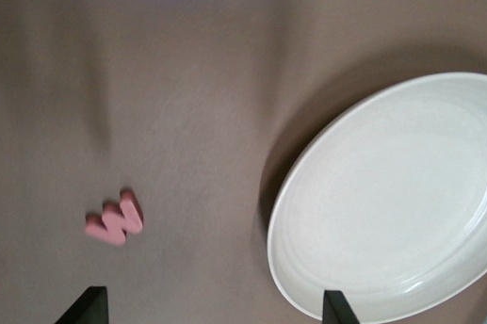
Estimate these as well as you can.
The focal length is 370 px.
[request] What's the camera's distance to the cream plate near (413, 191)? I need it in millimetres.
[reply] 259 mm
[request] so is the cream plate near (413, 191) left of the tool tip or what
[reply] Nope
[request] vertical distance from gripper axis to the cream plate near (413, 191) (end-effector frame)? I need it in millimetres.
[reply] 38 mm up
